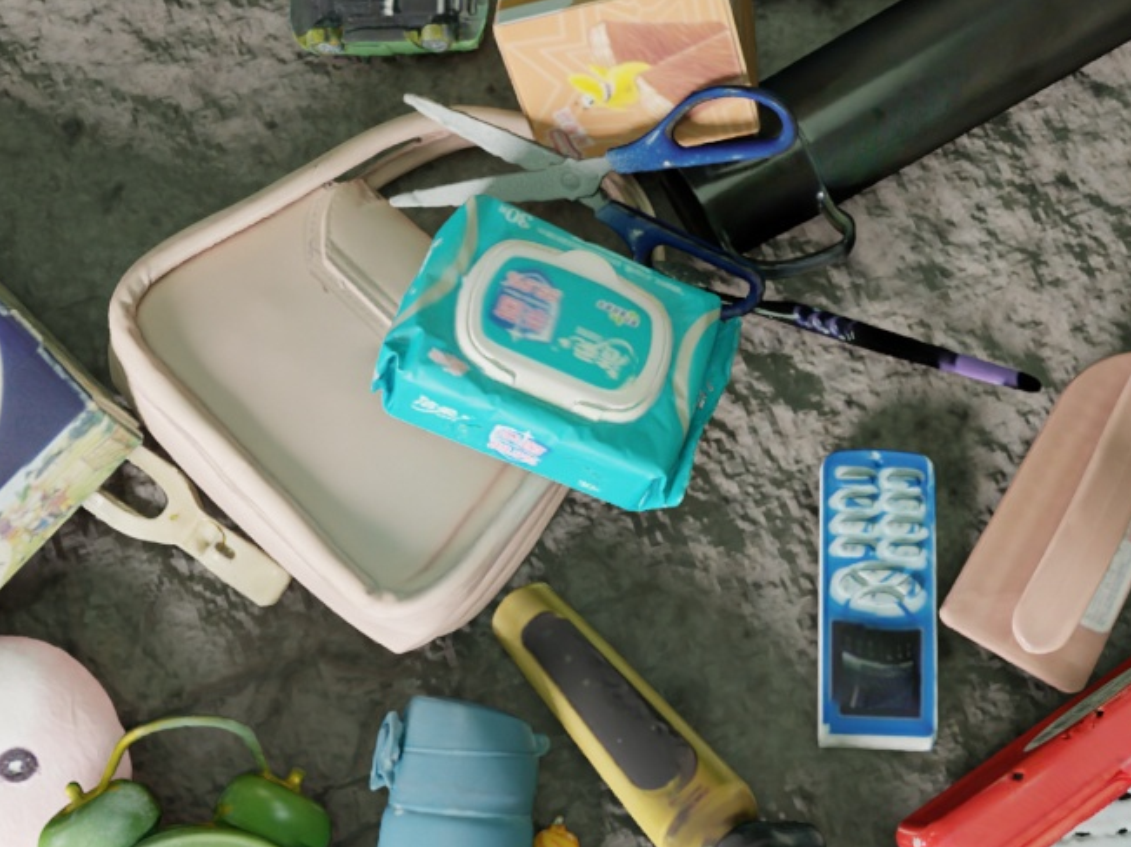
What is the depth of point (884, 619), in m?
0.664
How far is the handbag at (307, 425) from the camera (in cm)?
68.6
